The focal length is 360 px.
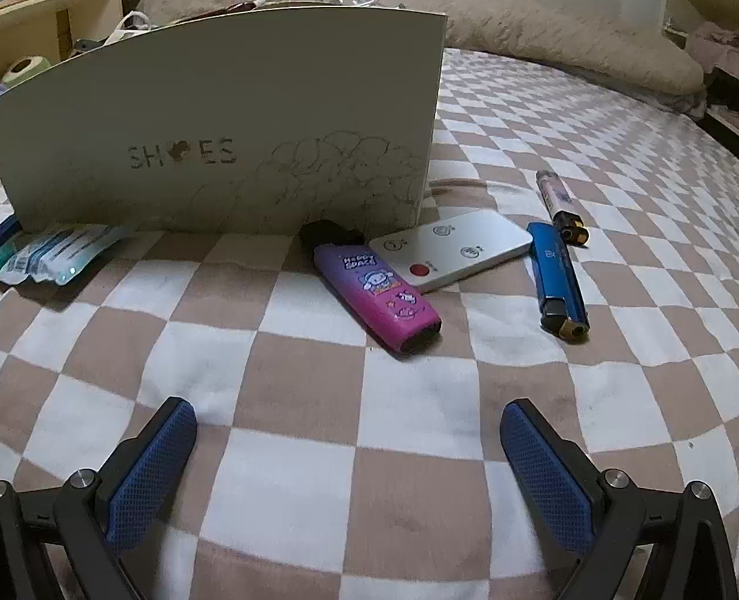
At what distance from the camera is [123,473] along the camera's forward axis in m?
0.061

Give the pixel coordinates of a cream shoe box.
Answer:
[219,126]

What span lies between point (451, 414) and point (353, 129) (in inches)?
4.65

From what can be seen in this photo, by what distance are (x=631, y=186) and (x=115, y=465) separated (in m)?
0.407

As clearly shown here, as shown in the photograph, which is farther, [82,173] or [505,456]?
[82,173]

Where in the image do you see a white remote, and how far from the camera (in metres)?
(453, 253), 0.163 metres

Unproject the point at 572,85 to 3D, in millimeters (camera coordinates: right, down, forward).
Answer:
(507, -522, 660)

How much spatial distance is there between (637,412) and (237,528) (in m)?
0.140

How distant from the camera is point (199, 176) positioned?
0.517 ft

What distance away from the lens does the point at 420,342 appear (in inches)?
5.05

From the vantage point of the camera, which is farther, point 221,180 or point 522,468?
point 221,180

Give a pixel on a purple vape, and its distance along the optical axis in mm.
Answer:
(377,295), 131 mm

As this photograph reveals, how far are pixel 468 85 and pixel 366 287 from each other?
19.37 inches

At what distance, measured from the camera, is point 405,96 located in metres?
0.129

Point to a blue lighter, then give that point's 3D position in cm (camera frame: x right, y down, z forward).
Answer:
(557, 277), at (8.6, -1.0, 14.9)

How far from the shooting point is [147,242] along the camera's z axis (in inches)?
6.61

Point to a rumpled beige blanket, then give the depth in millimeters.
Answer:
(522, 33), 706 millimeters

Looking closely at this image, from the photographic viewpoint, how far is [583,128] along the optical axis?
1.290ft

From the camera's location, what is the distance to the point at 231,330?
0.415ft

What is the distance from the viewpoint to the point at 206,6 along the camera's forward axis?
2.283ft

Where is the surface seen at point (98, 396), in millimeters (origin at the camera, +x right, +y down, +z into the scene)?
(-94, 34, 96)

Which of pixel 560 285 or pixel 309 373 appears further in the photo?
pixel 560 285
